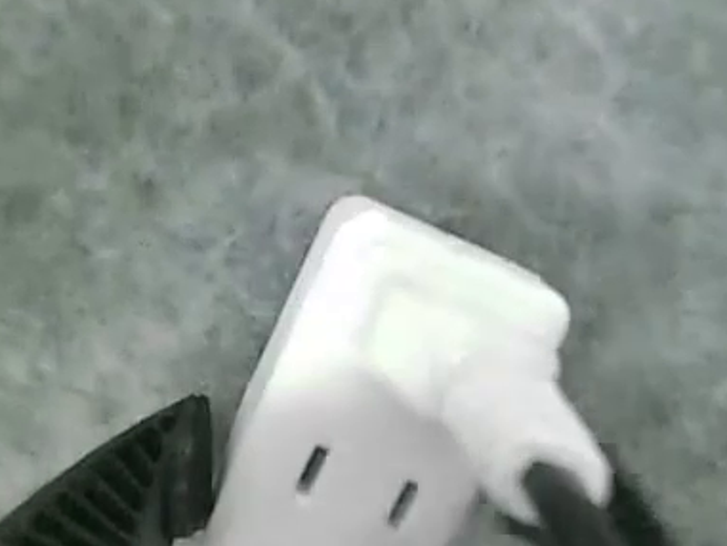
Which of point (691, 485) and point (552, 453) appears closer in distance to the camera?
point (552, 453)

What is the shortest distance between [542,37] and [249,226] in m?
0.048

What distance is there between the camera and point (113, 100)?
12.3 centimetres

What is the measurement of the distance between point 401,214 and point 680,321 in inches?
1.69

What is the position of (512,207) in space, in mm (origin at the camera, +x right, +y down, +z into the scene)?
(21, -9, 127)

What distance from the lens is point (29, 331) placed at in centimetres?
12.7

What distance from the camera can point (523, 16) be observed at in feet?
0.404

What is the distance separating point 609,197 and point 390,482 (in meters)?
0.050

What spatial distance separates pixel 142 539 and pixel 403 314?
1.72 inches

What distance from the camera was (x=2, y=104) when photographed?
0.122 metres

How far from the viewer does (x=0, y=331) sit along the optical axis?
12.7cm

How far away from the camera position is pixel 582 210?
0.127 m

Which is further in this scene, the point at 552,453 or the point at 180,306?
the point at 180,306

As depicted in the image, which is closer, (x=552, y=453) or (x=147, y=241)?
(x=552, y=453)

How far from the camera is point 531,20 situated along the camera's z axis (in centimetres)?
12.3

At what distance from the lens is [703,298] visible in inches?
5.17

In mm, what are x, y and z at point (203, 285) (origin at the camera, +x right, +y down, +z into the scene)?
(-24, 2, 126)

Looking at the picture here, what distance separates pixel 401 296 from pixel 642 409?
4.3cm

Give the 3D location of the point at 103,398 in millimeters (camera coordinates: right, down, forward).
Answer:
(-39, 19, 128)

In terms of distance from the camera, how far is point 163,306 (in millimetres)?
126
